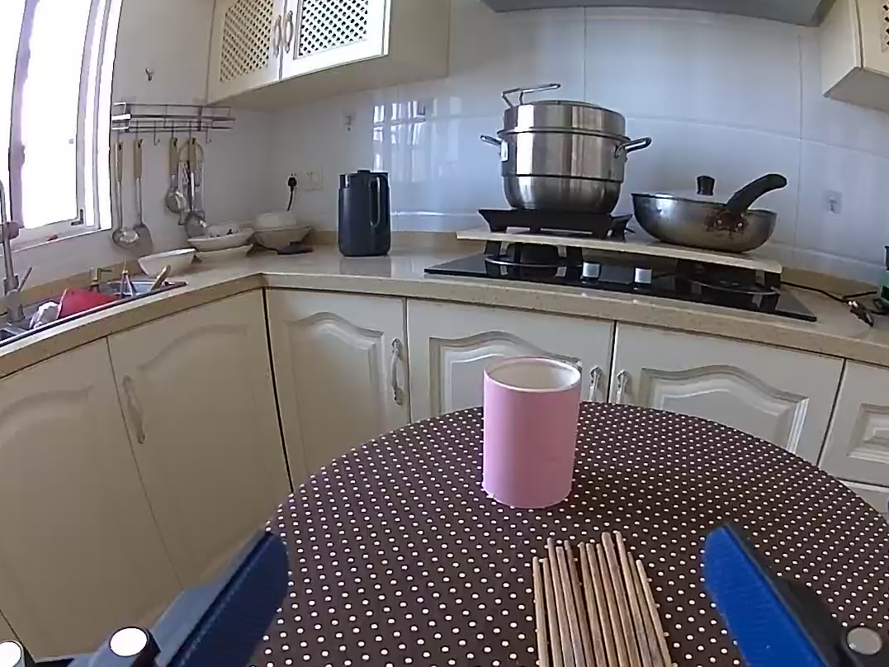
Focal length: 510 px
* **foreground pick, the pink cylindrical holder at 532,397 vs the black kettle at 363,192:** pink cylindrical holder
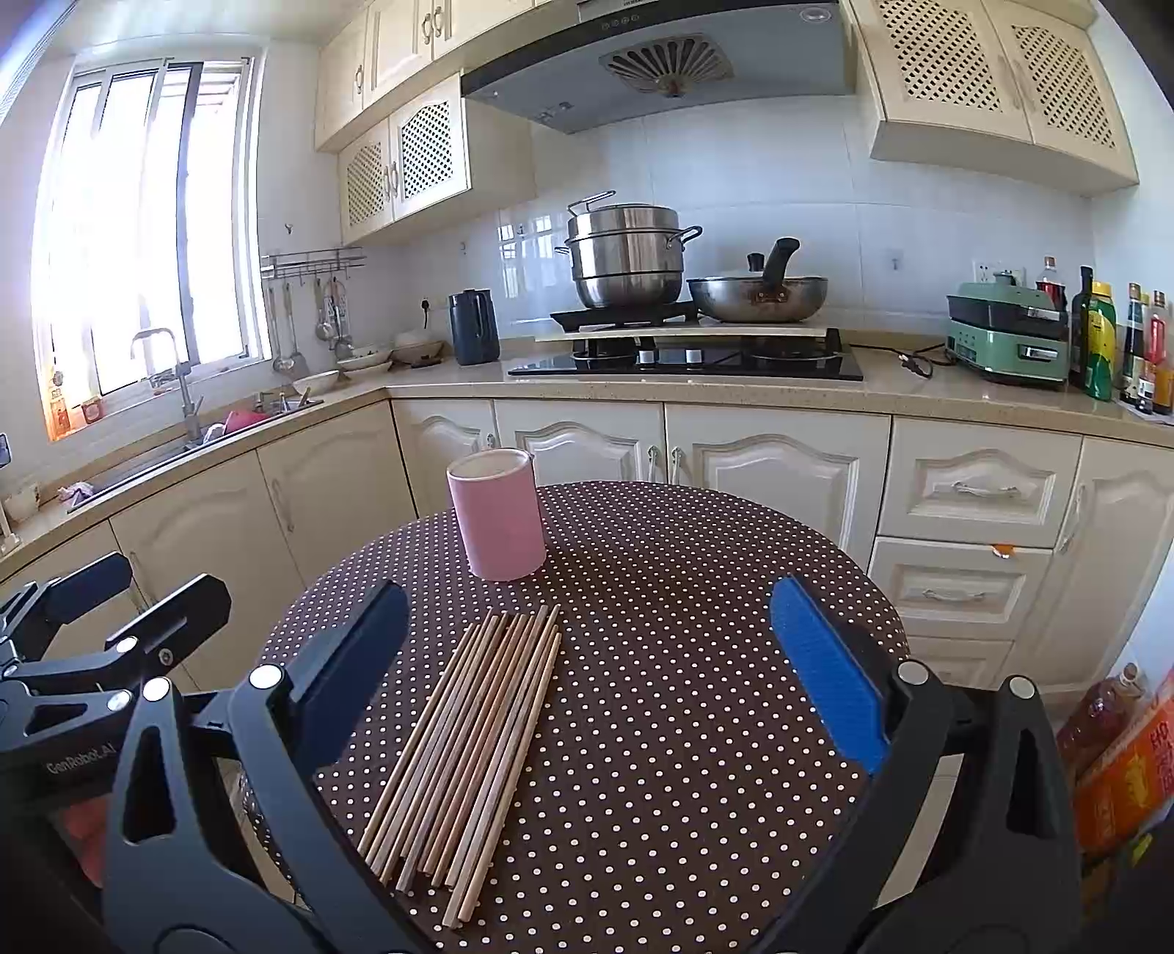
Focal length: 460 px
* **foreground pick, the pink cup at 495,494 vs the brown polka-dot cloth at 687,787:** brown polka-dot cloth
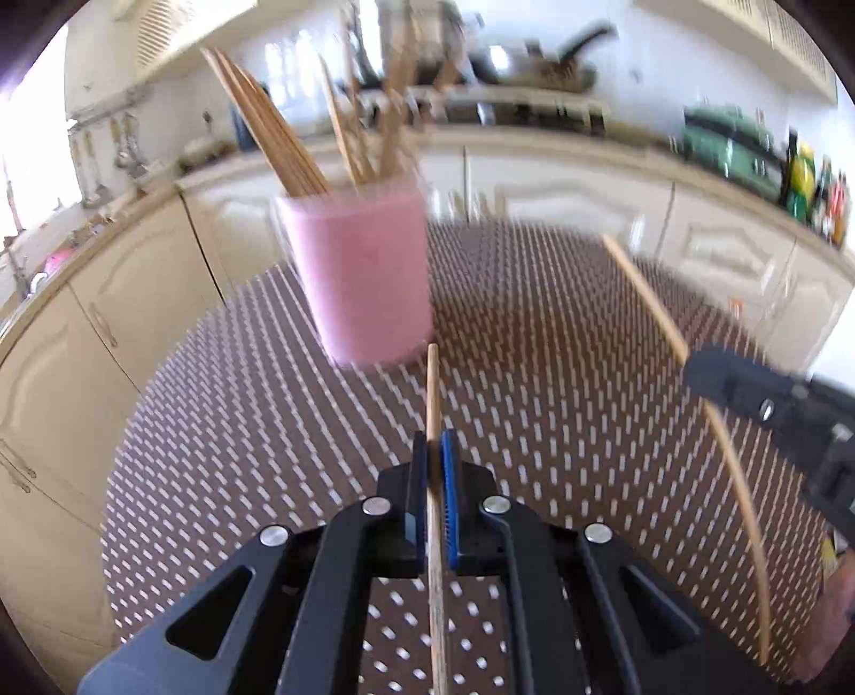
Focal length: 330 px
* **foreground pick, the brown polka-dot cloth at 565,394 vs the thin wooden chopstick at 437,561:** thin wooden chopstick
